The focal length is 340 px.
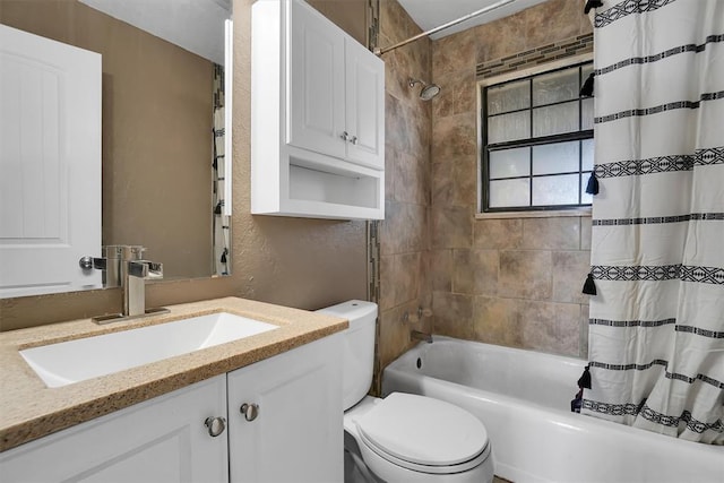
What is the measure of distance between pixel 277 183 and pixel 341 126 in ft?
1.36

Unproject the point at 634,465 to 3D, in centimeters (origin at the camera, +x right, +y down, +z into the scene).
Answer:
(104, 85, 129)

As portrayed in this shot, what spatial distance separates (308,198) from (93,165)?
0.76 meters

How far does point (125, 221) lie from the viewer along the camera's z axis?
96 centimetres

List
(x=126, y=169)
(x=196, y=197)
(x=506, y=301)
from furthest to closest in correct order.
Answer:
(x=506, y=301) > (x=196, y=197) > (x=126, y=169)

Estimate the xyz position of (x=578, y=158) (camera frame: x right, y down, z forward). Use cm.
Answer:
(139, -53, 218)

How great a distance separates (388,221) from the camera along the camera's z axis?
2119 millimetres

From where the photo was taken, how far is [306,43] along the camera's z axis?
126 centimetres

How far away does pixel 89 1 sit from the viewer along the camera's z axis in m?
0.90

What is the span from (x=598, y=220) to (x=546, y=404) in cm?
127

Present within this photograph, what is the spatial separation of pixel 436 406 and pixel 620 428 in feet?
2.41

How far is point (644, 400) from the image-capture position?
1424mm

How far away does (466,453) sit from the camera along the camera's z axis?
1.08 m

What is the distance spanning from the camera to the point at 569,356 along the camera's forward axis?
2.12m

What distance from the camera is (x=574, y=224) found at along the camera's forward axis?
2.10 metres

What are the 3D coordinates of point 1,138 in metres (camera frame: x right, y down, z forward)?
(-0.80, -0.23, 0.76)

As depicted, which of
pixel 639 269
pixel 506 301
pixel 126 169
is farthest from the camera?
pixel 506 301

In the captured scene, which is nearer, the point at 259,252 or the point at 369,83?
the point at 259,252

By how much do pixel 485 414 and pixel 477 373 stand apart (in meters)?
0.79

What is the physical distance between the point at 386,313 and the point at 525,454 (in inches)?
37.9

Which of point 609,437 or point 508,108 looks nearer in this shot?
point 609,437

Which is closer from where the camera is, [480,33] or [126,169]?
[126,169]

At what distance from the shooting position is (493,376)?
7.51 ft
